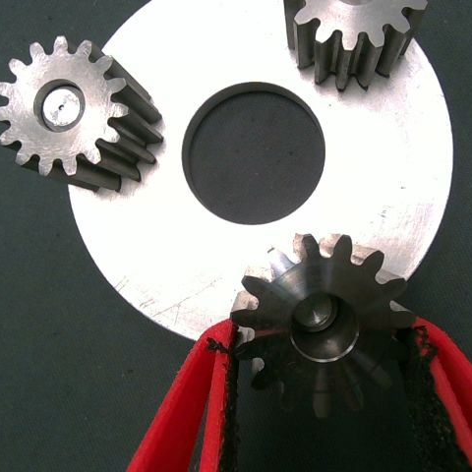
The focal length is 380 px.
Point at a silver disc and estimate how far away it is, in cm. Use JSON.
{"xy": [174, 260], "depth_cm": 13.5}
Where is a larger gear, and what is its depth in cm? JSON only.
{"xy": [321, 315], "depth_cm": 9.0}
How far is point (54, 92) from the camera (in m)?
0.115
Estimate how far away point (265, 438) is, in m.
0.138
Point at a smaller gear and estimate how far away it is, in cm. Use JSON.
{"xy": [80, 117], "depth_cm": 11.2}
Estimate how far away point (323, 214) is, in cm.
13.3
